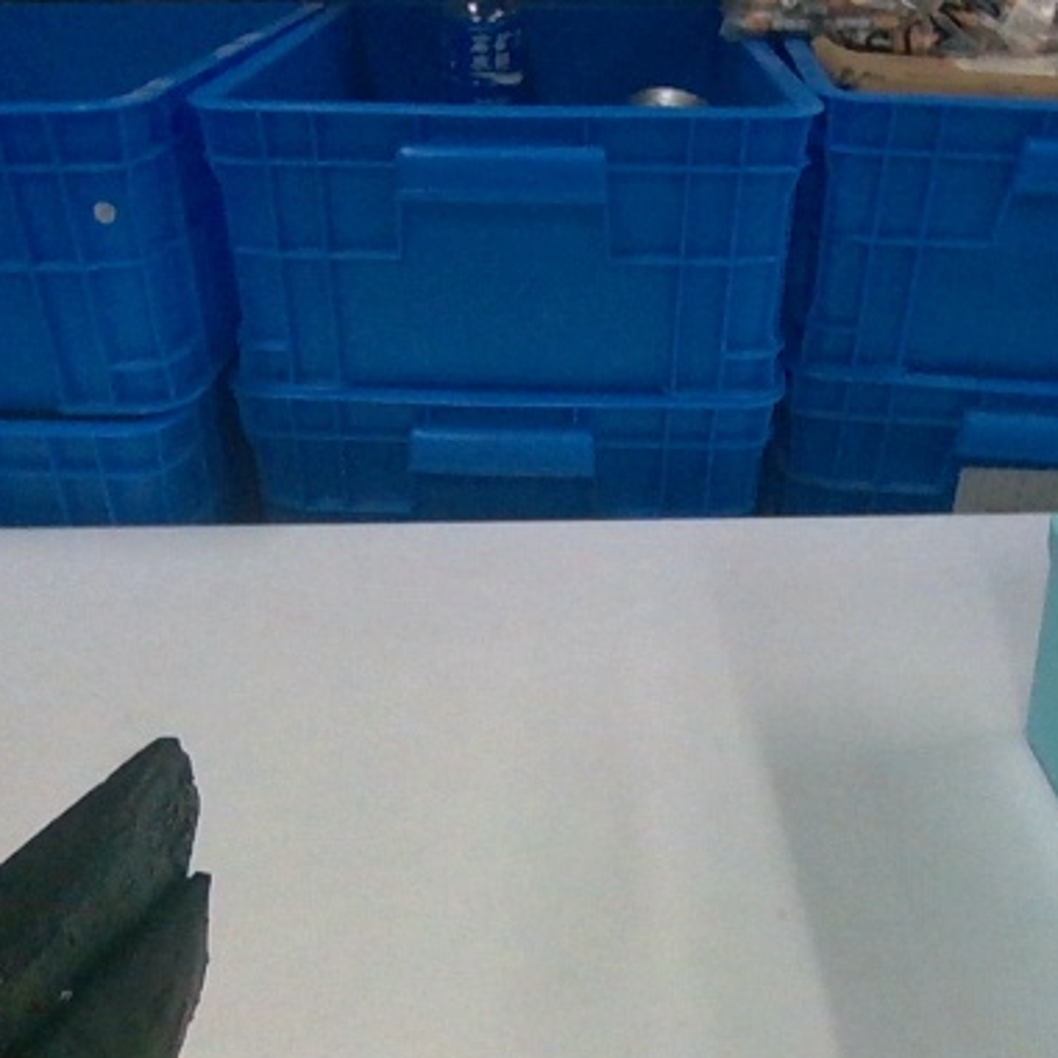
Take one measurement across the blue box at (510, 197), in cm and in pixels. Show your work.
Real span: about 29.1 cm
Opposite edges: (226, 197), (792, 197)
Span in the image = 792 - 226 = 566 px
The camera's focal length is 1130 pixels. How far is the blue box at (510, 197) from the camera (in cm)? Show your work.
Distance = focal length * real span / span in the image = 1130 * 29.1 / 566 = 58.1 cm
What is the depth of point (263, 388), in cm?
63.3
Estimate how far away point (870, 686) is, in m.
0.49
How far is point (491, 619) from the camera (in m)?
0.54
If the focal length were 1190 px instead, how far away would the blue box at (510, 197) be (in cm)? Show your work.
Distance = focal length * real span / span in the image = 1190 * 29.1 / 566 = 61.2 cm
